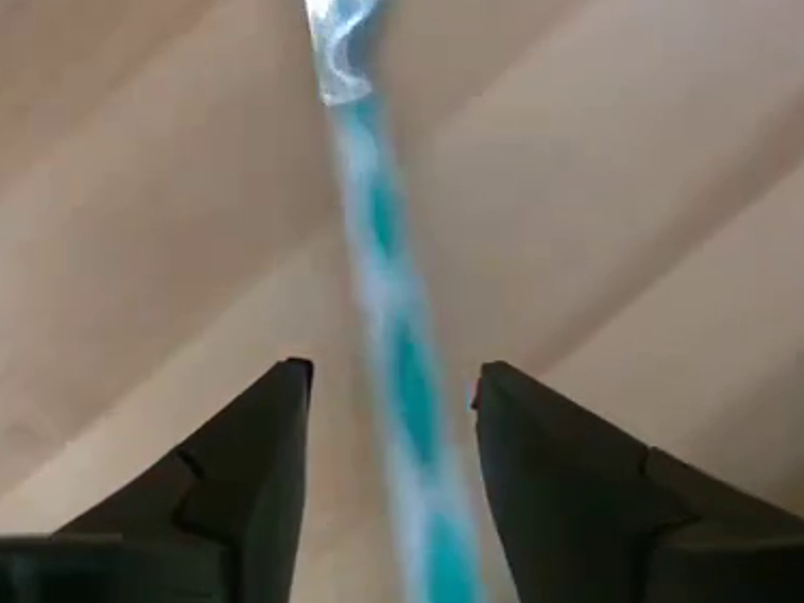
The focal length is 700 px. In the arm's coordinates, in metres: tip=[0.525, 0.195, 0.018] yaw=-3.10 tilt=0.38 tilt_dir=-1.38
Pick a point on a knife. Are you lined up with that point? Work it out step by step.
Knife: pixel (378, 241)
Spot straight below the gripper: (406, 382)
Gap right in the picture ≈ -0.006 m
Gap up in the picture ≈ 0.026 m
Picture right, in the arm's axes = (cos(yaw), sin(yaw)) = (cos(-3.10), sin(-3.10)) = (-0.999, -0.042)
Picture up, in the arm's axes = (-sin(yaw), cos(yaw)) = (0.042, -0.999)
Move = gap right × picture right + gap up × picture up = -0.006 × (-0.999, -0.042) + 0.026 × (0.042, -0.999) = (0.007, -0.026) m
New position = tip + move = (0.525, 0.195) + (0.007, -0.026) = (0.532, 0.169) m
Distance to move = √(0.007² + (-0.026)²) = 0.027 m
Lined up (within 0.02 m)? 0.027 ≥ 0.02, so no
